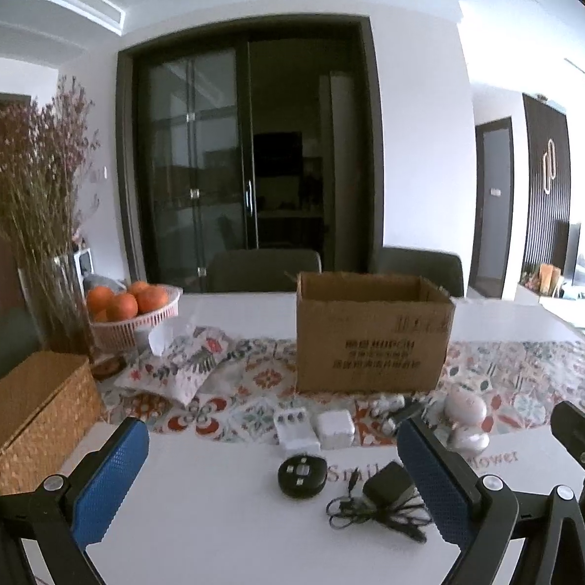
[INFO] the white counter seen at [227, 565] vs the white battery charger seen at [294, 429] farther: The white battery charger
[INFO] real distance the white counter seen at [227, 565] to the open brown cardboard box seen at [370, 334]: 331 mm
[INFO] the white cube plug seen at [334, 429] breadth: 50 mm
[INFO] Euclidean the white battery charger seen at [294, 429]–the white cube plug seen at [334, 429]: 58 mm
